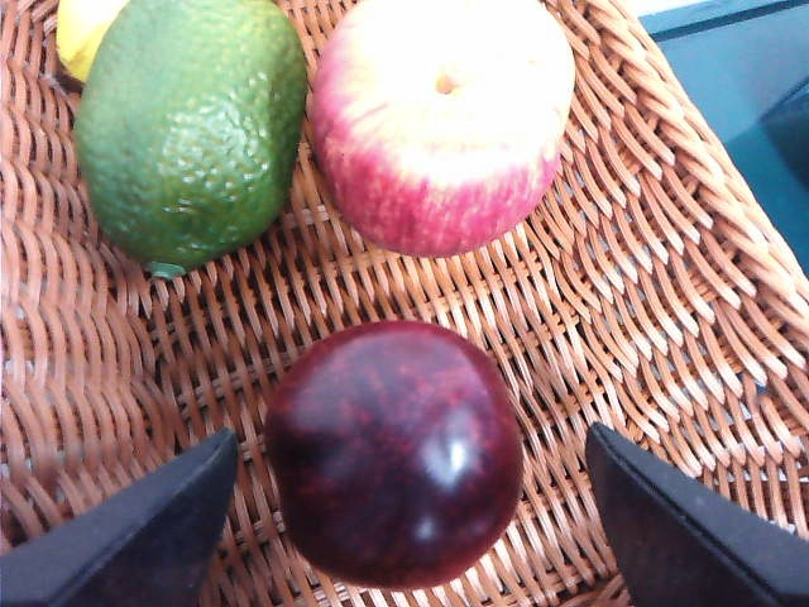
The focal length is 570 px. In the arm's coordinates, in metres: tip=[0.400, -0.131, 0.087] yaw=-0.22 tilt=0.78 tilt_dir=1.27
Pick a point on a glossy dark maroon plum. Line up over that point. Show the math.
Glossy dark maroon plum: pixel (395, 454)
Going straight down, the gripper lands at: (418, 442)
Error right in the image ≈ -0.006 m
Error up in the image ≈ -0.005 m
Image right, in the arm's axes = (cos(yaw), sin(yaw)) = (cos(-0.22), sin(-0.22)) = (0.976, -0.218)
Image up, in the arm's axes = (-sin(yaw), cos(yaw)) = (0.218, 0.976)
Move = error right * image right + error up * image up = -0.006 * (0.976, -0.218) + (-0.005) * (0.218, 0.976) = (-0.007, -0.004) m
Goal = tip + move = (0.400, -0.131) + (-0.007, -0.004) = (0.393, -0.135) m
Distance to move = sqrt((-0.007)^2 + (-0.004)^2) = 0.008 m
Lined up before moving (within 0.02 m)? 0.008 < 0.02, so yes
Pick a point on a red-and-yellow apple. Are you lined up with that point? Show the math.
Red-and-yellow apple: pixel (441, 120)
Going straight down, the gripper lands at: (418, 442)
Error right in the image ≈ 0.004 m
Error up in the image ≈ 0.070 m
Image right, in the arm's axes = (cos(yaw), sin(yaw)) = (cos(-0.22), sin(-0.22)) = (0.976, -0.218)
Image up, in the arm's axes = (-sin(yaw), cos(yaw)) = (0.218, 0.976)
Move = error right * image right + error up * image up = 0.004 * (0.976, -0.218) + 0.070 * (0.218, 0.976) = (0.019, 0.067) m
Goal = tip + move = (0.400, -0.131) + (0.019, 0.067) = (0.419, -0.064) m
Distance to move = sqrt(0.019^2 + 0.067^2) = 0.070 m
Lined up (within 0.02 m)? 0.070 >= 0.02, so no
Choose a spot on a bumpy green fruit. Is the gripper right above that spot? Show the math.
Bumpy green fruit: pixel (191, 125)
Going straight down, the gripper lands at: (418, 442)
Error right in the image ≈ -0.056 m
Error up in the image ≈ 0.073 m
Image right, in the arm's axes = (cos(yaw), sin(yaw)) = (cos(-0.22), sin(-0.22)) = (0.976, -0.218)
Image up, in the arm's axes = (-sin(yaw), cos(yaw)) = (0.218, 0.976)
Move = error right * image right + error up * image up = -0.056 * (0.976, -0.218) + 0.073 * (0.218, 0.976) = (-0.039, 0.083) m
Goal = tip + move = (0.400, -0.131) + (-0.039, 0.083) = (0.361, -0.048) m
Distance to move = sqrt((-0.039)^2 + 0.083^2) = 0.092 m
Lined up (within 0.02 m)? 0.092 >= 0.02, so no
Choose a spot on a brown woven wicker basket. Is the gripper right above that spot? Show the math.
Brown woven wicker basket: pixel (657, 315)
Going straight down, the gripper lands at: (418, 442)
Error right in the image ≈ 0.072 m
Error up in the image ≈ 0.042 m
Image right, in the arm's axes = (cos(yaw), sin(yaw)) = (cos(-0.22), sin(-0.22)) = (0.976, -0.218)
Image up, in the arm's axes = (-sin(yaw), cos(yaw)) = (0.218, 0.976)
Move = error right * image right + error up * image up = 0.072 * (0.976, -0.218) + 0.042 * (0.218, 0.976) = (0.079, 0.025) m
Goal = tip + move = (0.400, -0.131) + (0.079, 0.025) = (0.479, -0.106) m
Distance to move = sqrt(0.079^2 + 0.025^2) = 0.083 m
Lined up (within 0.02 m)? 0.083 >= 0.02, so no
